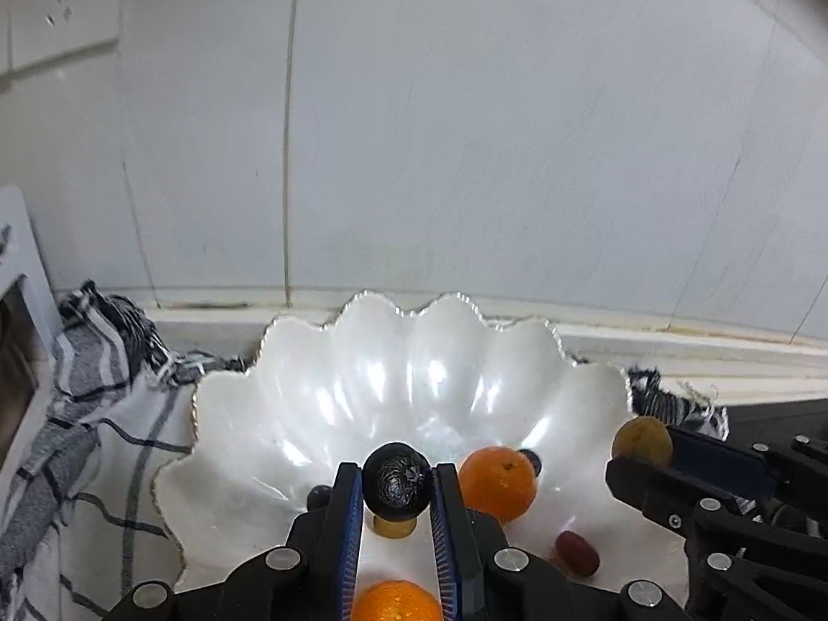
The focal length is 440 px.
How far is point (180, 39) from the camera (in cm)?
17.8
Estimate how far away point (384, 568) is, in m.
0.22
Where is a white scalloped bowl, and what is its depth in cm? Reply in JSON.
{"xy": [446, 383], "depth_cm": 30.4}
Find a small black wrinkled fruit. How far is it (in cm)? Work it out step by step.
Location: (394, 477)
Edges: (398, 442), (398, 521)
Size in pixels = 521 - 442 = 79 px
True size: about 2.3 cm
Distance = focal length * true size / size in pixels = 440 * 2.3 / 79 = 12.8 cm
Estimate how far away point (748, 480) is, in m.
0.12
